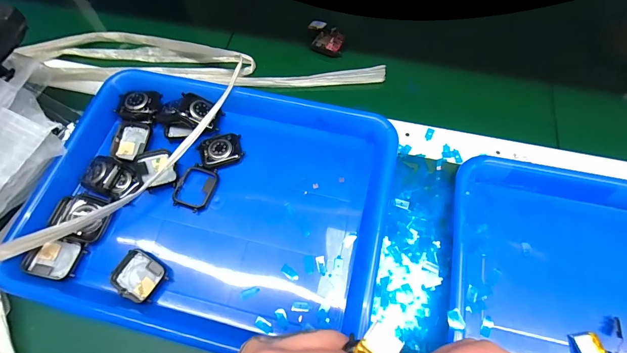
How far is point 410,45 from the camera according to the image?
42.52 inches

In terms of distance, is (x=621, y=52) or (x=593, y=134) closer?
(x=621, y=52)

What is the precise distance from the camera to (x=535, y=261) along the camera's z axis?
0.311 metres

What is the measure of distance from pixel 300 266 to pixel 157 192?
0.537ft

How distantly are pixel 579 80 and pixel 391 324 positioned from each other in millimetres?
1186

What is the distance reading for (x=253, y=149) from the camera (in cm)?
35.3

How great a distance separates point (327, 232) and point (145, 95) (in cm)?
25.2

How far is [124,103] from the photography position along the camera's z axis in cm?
35.6

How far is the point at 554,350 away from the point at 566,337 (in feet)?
0.058

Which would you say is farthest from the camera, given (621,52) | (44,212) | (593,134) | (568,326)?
(593,134)

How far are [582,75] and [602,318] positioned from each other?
1.066 metres

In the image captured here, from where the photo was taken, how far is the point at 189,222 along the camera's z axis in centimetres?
32.5

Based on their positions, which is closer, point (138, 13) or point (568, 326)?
point (568, 326)

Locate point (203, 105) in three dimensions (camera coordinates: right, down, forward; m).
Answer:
(-0.119, -0.077, 0.354)

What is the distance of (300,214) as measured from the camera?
12.81 inches

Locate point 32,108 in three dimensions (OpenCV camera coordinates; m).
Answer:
(-0.263, -0.063, 0.305)

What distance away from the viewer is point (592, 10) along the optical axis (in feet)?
3.155

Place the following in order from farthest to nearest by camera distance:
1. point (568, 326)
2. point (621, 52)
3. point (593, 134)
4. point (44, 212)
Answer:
point (593, 134) → point (621, 52) → point (44, 212) → point (568, 326)

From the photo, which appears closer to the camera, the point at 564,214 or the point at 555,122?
the point at 564,214

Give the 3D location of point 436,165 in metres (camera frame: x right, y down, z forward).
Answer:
(0.132, -0.012, 0.351)

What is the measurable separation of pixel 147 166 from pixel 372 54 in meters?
0.962

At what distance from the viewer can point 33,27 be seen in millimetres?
798

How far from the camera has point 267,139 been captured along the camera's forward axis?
0.354 m
